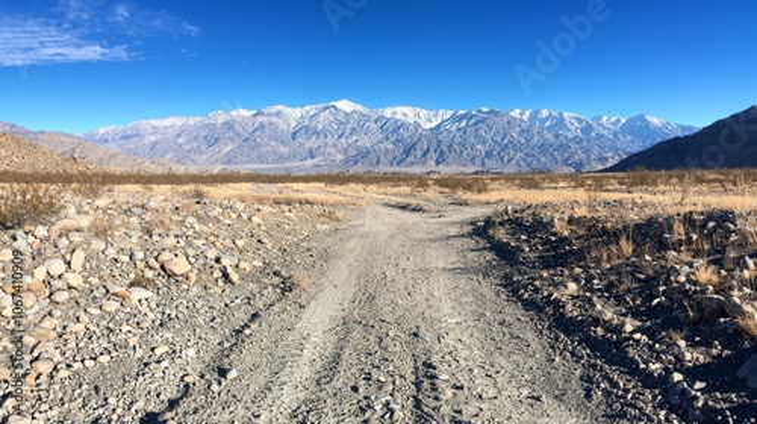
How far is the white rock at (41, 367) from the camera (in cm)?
551.2
